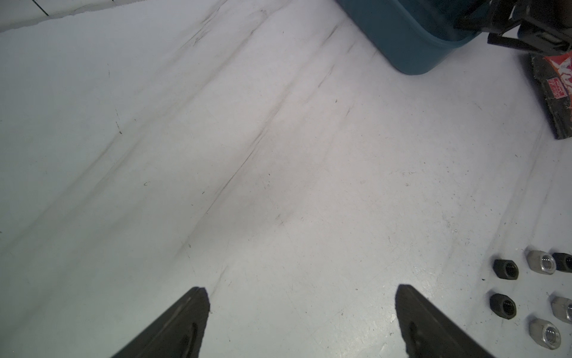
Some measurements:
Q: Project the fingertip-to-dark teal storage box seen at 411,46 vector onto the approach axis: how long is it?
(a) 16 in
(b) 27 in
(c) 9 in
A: c
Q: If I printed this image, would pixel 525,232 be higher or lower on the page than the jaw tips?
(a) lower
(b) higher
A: b
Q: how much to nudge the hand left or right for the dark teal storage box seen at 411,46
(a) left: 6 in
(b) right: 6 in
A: b
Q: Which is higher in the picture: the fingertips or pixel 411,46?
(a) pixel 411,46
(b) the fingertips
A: a
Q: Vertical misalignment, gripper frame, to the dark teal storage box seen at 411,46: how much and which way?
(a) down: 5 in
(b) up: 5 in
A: b
